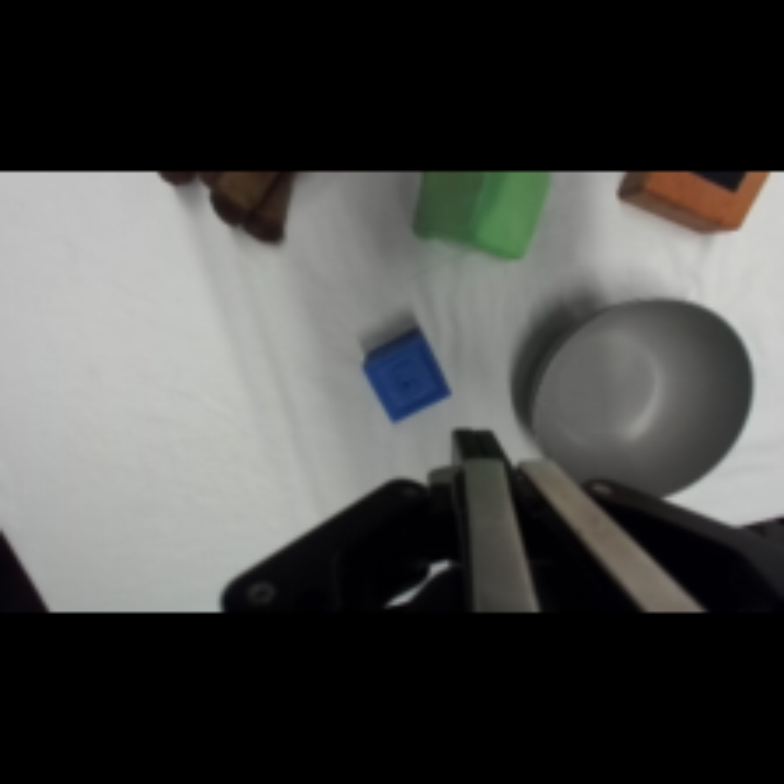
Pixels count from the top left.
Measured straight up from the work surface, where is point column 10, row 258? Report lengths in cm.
It's 0.0 centimeters up.
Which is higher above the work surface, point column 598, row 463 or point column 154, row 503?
It's point column 598, row 463.
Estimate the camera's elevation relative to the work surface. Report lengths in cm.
The camera is at 38.8 centimeters.
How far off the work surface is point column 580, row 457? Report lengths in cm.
It's 2.0 centimeters up.
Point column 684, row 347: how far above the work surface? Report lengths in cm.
It's 2.2 centimeters up.
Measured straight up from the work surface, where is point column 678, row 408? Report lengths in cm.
Its height is 1.6 centimeters.
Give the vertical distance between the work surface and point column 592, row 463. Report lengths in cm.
It's 2.2 centimeters up.
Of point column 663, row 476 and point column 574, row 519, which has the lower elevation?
Point column 663, row 476 is lower.
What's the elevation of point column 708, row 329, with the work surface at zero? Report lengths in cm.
Its height is 4.8 centimeters.
